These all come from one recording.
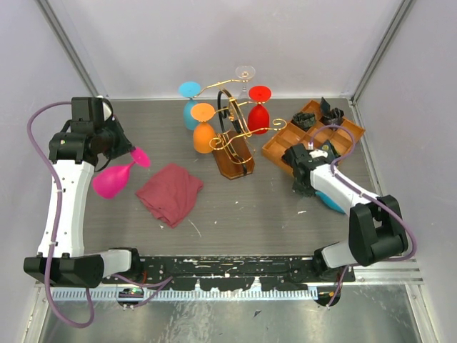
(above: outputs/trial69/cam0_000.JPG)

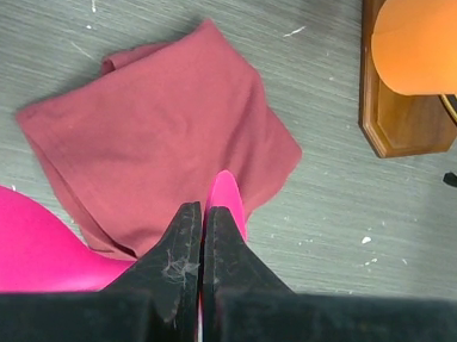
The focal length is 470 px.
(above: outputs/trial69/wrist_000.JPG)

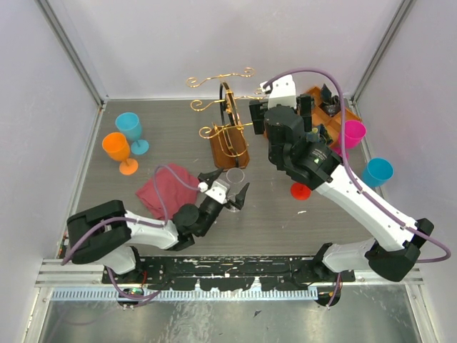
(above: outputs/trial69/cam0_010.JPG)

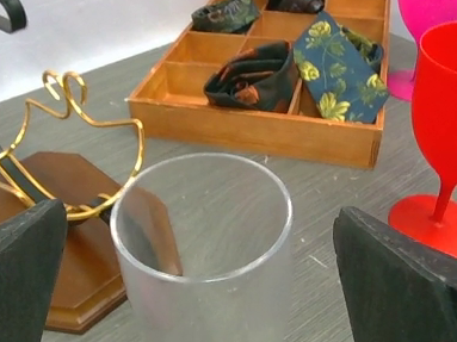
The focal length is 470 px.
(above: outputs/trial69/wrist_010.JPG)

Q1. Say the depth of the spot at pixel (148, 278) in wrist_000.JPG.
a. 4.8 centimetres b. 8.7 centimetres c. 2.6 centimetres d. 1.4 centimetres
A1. b

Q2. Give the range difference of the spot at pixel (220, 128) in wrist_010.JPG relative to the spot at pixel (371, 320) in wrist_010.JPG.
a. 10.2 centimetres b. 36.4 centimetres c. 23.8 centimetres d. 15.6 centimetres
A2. b

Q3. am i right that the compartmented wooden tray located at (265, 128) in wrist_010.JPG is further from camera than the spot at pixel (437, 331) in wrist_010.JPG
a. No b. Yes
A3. b

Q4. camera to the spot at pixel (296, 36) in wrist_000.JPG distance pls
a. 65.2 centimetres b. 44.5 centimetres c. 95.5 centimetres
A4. b

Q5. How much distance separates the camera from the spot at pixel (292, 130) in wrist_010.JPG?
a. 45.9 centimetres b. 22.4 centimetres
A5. a

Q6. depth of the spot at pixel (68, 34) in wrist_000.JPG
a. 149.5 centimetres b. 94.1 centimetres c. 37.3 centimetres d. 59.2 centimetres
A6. c

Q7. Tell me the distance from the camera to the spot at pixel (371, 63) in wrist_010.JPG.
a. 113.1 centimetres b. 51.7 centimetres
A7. b

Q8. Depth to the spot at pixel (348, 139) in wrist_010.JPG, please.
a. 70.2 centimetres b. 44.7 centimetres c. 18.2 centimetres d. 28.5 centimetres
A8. b

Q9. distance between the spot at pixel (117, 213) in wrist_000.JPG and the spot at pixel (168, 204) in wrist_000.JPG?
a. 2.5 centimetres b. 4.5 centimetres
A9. b

